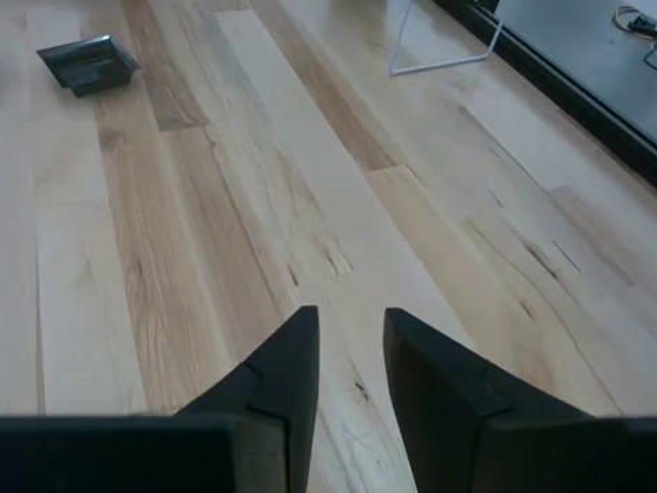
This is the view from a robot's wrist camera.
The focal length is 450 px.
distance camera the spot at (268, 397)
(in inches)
2.5 inches
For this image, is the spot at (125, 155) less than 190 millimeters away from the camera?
no
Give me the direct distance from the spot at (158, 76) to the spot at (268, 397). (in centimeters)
38.3 centimeters
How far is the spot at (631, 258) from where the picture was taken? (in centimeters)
31.5 centimeters
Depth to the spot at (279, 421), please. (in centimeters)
5.7 centimeters
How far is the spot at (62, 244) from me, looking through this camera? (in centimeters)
25.9 centimeters
